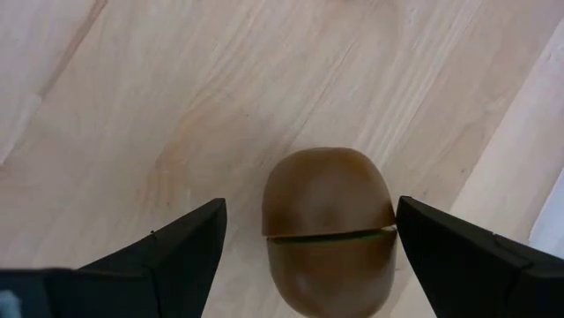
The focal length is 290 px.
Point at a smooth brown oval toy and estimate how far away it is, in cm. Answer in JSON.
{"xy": [328, 211], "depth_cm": 9.4}
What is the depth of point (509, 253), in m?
0.063
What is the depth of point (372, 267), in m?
0.094
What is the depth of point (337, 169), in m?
0.100
